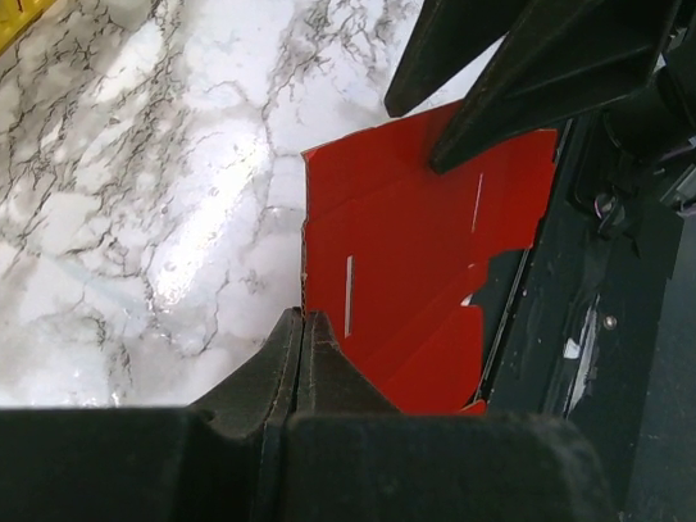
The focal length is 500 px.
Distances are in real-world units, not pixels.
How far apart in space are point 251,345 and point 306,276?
0.17m

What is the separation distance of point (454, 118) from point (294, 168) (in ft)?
0.62

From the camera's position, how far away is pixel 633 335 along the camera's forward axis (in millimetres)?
405

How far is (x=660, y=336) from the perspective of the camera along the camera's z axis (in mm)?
414

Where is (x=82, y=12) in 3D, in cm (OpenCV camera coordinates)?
(-18.3, -17.2, 33.5)

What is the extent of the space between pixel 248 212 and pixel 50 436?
0.31 metres

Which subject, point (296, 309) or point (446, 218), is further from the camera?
point (446, 218)

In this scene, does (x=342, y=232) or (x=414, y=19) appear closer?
(x=342, y=232)

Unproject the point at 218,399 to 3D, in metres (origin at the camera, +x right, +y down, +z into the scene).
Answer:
(-0.021, 0.023, 0.081)

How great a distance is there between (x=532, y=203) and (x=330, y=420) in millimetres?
285

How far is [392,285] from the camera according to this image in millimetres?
206

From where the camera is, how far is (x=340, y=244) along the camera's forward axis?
0.541ft

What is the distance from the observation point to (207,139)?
1.110 feet

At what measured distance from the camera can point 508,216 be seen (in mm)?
295

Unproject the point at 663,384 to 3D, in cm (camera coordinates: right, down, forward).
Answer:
(24.7, 9.7, 40.1)

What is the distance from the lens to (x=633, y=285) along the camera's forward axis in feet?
1.38

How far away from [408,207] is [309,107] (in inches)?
8.05

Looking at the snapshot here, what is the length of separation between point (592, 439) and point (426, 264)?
0.770 ft

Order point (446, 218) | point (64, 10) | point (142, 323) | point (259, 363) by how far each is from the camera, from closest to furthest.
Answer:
point (259, 363) < point (446, 218) < point (142, 323) < point (64, 10)

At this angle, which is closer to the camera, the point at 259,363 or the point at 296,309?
the point at 259,363

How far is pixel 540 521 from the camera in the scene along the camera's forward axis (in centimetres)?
3.0

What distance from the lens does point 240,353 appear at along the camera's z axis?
0.30 metres

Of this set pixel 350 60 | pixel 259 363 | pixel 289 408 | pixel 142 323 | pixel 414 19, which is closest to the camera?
pixel 289 408
